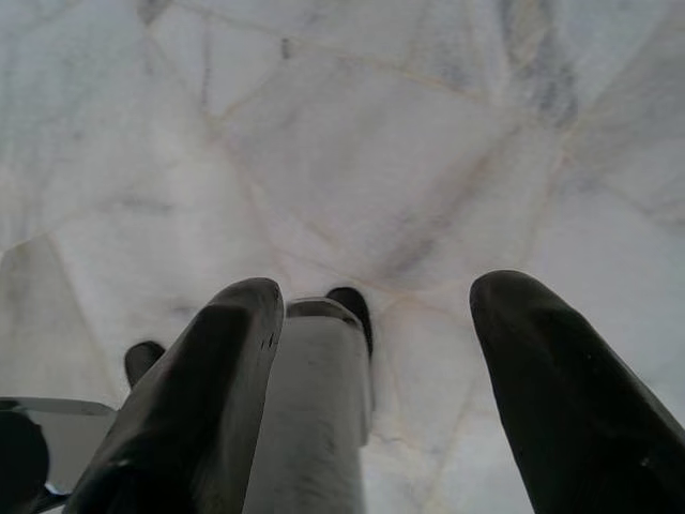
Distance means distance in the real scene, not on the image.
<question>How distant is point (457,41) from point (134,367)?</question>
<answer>67.3 centimetres</answer>
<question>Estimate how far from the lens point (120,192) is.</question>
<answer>66.9 centimetres</answer>
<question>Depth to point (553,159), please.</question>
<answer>61.3 centimetres</answer>
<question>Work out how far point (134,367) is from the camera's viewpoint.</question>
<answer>63.8 centimetres</answer>
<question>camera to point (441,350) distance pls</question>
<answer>61.6 centimetres</answer>
